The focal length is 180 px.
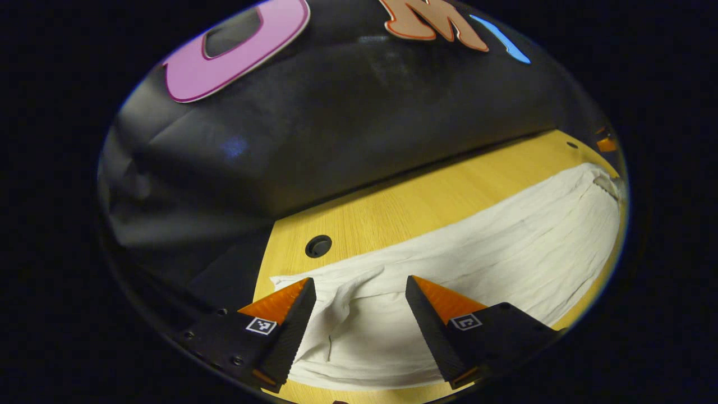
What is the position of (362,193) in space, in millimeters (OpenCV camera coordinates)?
(7, -33, 384)

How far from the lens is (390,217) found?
0.30 metres

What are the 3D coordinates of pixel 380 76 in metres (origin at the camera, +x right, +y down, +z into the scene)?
(0.032, -0.226, 0.204)

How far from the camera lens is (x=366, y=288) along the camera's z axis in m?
0.20

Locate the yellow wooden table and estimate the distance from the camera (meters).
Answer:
[392, 207], 0.322 meters

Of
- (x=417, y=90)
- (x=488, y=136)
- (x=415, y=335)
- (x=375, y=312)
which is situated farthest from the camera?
(x=488, y=136)

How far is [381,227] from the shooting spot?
294 millimetres

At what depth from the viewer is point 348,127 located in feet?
0.86

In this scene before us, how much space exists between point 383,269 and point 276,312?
0.15m

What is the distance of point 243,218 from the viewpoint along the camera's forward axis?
1.156ft

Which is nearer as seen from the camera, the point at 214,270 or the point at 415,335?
the point at 415,335

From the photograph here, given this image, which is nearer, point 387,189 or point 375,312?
point 375,312

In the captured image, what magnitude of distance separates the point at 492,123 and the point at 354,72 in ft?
1.07

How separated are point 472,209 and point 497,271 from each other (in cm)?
12.9

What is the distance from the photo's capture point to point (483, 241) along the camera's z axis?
195mm

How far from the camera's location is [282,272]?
279mm

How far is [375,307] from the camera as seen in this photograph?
185 millimetres

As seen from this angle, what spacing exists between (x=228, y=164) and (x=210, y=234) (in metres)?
0.21
